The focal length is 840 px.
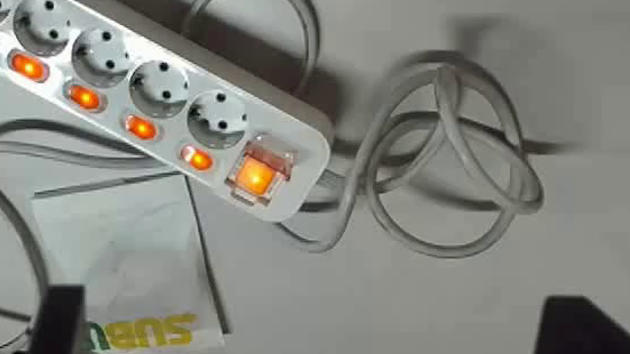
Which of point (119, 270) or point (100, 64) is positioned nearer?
point (100, 64)

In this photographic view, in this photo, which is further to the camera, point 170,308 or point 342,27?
point 170,308

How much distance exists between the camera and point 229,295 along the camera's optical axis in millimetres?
663

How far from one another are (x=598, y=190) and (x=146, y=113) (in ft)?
1.01

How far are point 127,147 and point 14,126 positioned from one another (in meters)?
0.09

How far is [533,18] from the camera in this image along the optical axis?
1.833 feet

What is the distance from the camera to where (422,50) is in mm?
568

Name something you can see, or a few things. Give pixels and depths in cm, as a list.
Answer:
- flat white packet [135, 257]: 64.1 cm

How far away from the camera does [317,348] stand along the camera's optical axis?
2.244 ft

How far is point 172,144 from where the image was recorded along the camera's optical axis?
21.47 inches

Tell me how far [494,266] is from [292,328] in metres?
0.16

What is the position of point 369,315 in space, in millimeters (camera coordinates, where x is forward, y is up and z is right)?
(666, -109, 41)

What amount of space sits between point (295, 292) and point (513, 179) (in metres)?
0.18

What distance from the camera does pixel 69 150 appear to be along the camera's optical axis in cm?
60.6

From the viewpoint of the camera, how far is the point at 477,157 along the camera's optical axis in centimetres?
60.3

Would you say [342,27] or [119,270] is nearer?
[342,27]

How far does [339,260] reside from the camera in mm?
643

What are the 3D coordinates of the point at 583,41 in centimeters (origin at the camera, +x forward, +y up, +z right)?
(56.6, 8.3, 16.2)
